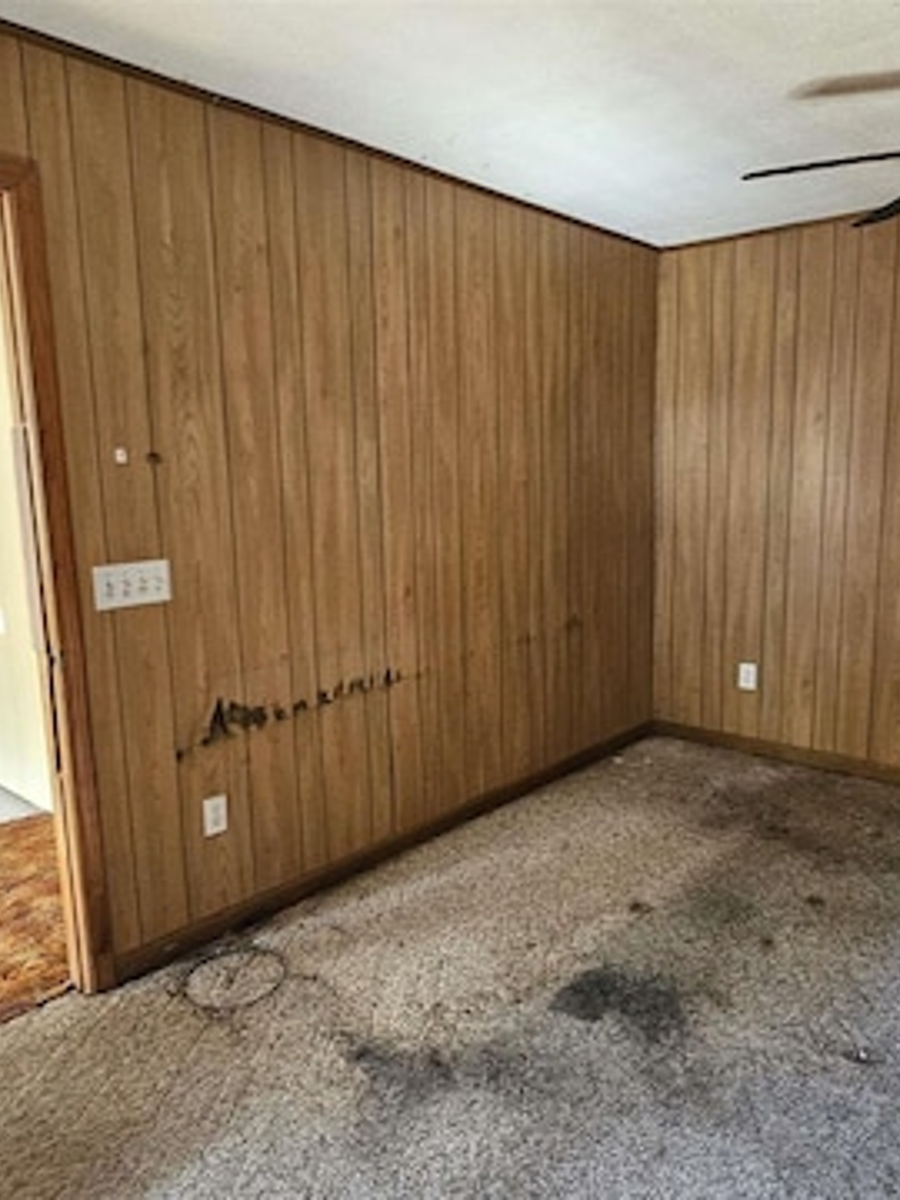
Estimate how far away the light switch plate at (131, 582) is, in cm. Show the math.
Opposite edges: (91, 590), (171, 580)
Physical span ≈ 22.1 cm
Span in pixels = √((171 − 91)² + (590 − 580)²) = 81 px
Focal length ≈ 860 px
Distance from the camera = focal length × physical span ÷ span in pixels = 860 × 22.1 ÷ 81 = 234.6 cm
